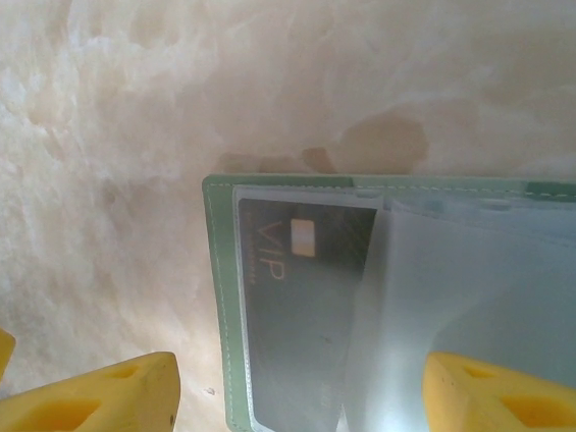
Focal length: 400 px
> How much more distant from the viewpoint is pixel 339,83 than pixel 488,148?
Roughly 0.022 m
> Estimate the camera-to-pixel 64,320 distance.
Roughly 0.278 m
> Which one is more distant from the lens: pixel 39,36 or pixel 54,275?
Pixel 54,275
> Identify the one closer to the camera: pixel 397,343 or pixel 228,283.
Pixel 397,343
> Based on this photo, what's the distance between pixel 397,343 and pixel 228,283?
Roughly 0.065 m
